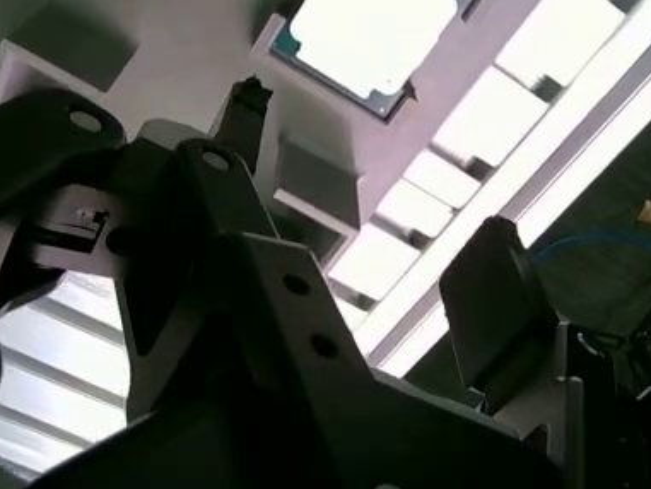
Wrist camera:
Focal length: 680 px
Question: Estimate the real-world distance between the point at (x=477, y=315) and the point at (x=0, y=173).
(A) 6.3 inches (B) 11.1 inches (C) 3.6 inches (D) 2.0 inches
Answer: (C)

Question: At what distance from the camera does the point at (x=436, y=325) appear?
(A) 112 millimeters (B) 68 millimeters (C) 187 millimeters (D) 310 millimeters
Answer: (D)

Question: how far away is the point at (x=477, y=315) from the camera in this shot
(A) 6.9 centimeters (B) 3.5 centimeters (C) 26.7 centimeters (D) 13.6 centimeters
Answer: (D)

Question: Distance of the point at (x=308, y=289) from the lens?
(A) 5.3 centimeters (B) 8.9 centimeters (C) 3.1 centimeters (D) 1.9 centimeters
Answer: (B)

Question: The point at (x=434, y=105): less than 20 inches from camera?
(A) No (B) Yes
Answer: (B)

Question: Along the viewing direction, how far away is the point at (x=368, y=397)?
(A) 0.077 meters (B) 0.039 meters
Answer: (A)

